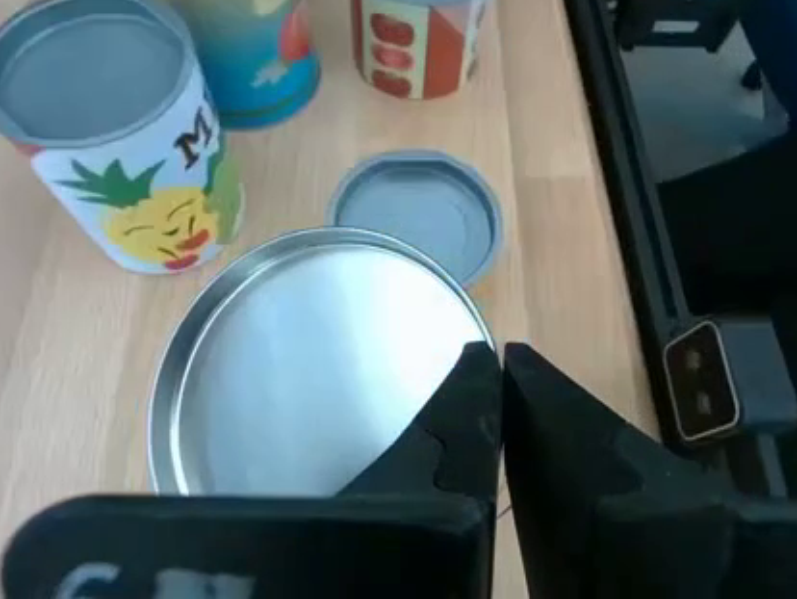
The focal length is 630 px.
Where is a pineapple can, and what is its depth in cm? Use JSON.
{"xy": [124, 128], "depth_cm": 17.8}
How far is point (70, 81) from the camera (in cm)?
19.2
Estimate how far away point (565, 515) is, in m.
0.068
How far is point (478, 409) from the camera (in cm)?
7.8
